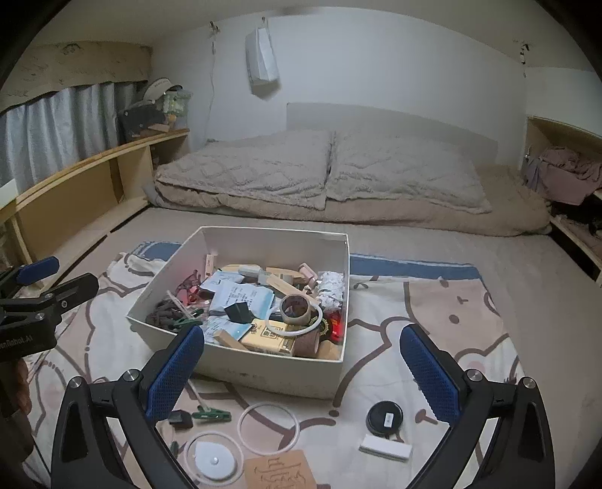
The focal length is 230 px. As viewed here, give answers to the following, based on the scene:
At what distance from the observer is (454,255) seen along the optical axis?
584 mm

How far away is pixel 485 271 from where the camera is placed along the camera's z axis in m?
0.51

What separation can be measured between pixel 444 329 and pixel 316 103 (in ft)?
3.39

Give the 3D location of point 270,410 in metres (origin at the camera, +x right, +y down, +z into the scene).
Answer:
(-0.044, 0.204, 0.261)

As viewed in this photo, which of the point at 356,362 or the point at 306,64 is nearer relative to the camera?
the point at 356,362

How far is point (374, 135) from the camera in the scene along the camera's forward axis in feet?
2.78

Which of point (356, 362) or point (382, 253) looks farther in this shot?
point (382, 253)

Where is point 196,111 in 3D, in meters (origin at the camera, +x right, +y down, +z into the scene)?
(-0.577, -0.795, 0.969)

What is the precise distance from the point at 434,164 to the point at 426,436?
88.9 cm

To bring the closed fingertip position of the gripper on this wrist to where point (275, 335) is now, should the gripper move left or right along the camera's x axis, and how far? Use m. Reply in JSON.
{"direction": "left", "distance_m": 0.038}

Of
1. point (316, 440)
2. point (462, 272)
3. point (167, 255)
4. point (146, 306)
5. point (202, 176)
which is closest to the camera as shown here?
point (316, 440)

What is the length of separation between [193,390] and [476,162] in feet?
4.69

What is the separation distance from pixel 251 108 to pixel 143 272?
92.1cm

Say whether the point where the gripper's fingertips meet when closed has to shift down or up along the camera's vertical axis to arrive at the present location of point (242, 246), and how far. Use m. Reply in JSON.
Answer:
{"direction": "up", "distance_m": 0.060}

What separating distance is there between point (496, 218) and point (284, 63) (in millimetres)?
1153

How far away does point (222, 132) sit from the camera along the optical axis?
1.03 m

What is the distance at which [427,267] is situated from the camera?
0.53m

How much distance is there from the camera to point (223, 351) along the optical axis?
0.759ft

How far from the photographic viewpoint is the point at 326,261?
449mm

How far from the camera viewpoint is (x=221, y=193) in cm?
78.4

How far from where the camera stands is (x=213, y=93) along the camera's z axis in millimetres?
910

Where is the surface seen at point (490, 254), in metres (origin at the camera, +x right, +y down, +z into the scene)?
(0.618, -0.015, 0.581)

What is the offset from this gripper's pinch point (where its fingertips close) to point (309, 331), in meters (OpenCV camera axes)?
(0.008, 0.058, 0.161)

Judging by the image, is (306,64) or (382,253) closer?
(382,253)

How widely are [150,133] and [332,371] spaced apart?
1230 mm

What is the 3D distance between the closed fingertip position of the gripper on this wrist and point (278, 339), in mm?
175

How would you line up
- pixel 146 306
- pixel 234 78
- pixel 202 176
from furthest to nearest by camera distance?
pixel 234 78 > pixel 202 176 > pixel 146 306
